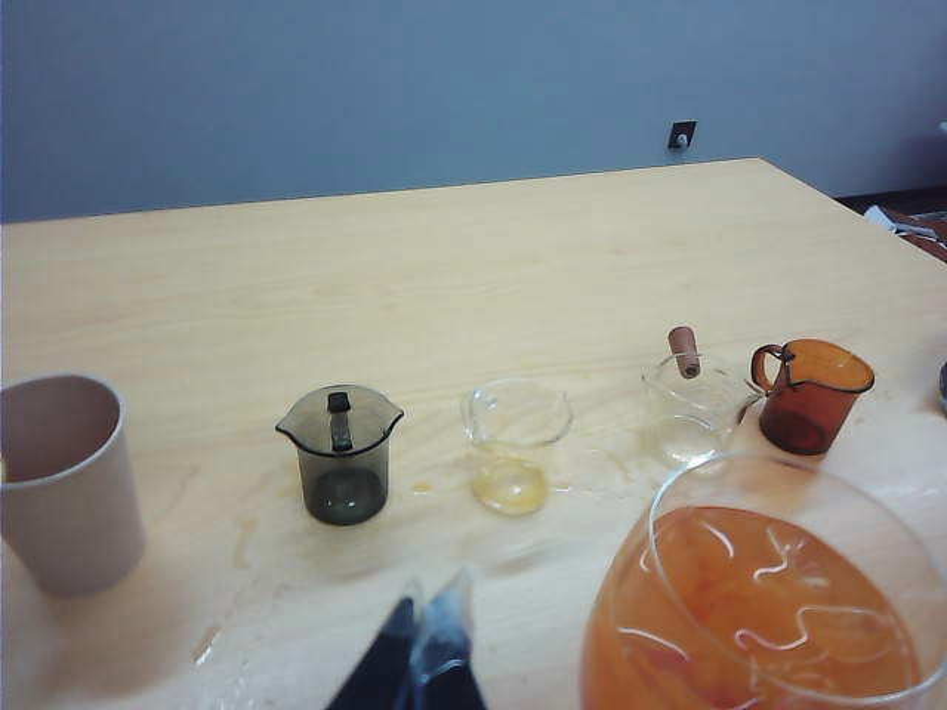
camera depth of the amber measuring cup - 438 mm.
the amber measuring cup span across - 74 mm.
